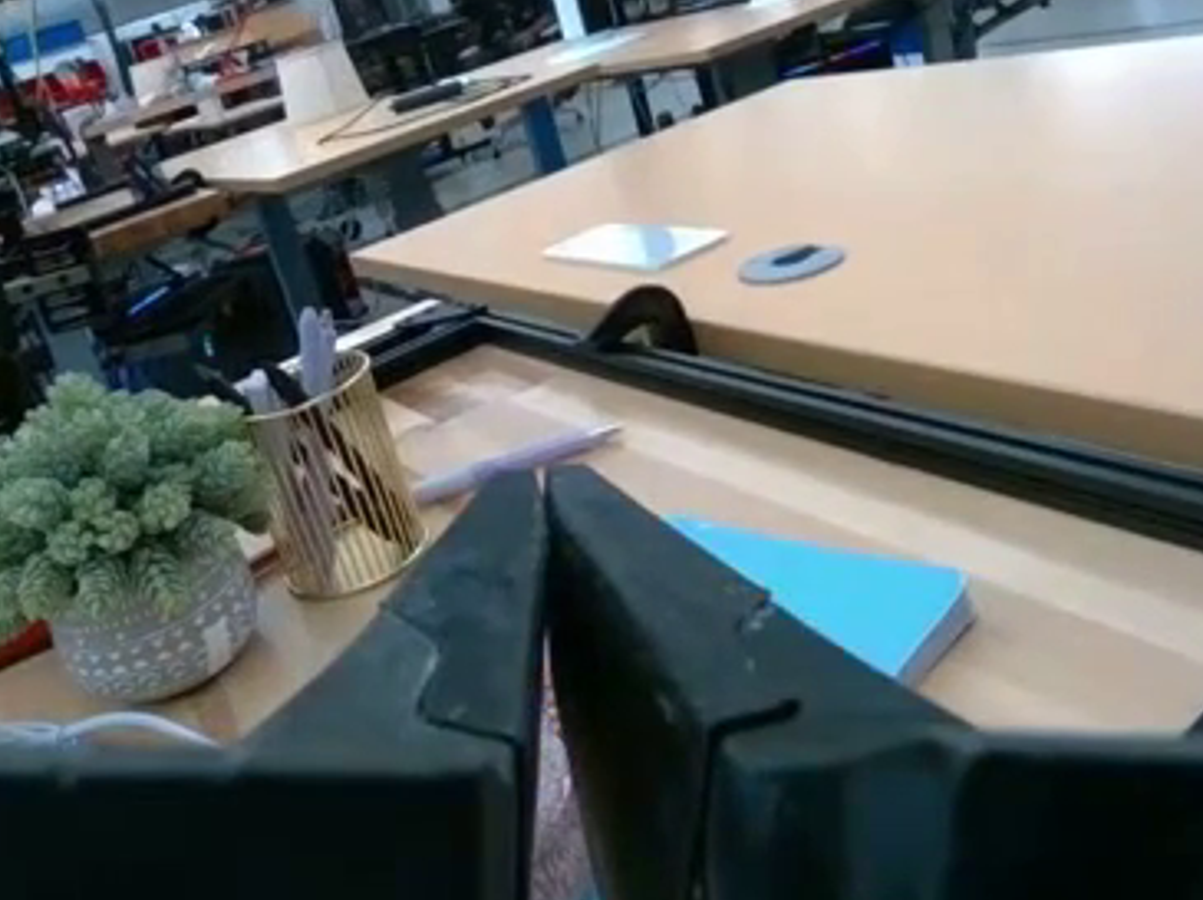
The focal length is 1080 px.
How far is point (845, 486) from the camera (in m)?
0.481
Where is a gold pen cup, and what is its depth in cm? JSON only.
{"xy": [351, 535], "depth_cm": 53.1}
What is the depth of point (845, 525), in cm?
45.4
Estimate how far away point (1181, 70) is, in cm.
94.9
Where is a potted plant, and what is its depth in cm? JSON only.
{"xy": [107, 496], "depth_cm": 44.2}
